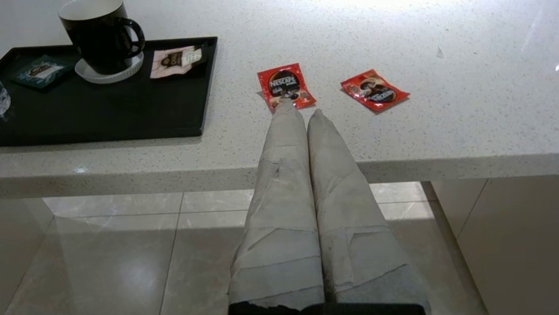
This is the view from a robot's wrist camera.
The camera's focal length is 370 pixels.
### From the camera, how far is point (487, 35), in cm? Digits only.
62.5

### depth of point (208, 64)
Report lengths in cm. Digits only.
55.9

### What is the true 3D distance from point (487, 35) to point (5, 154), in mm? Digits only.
755

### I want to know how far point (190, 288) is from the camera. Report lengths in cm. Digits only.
122.4

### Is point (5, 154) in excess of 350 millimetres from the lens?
Yes

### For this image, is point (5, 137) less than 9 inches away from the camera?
No

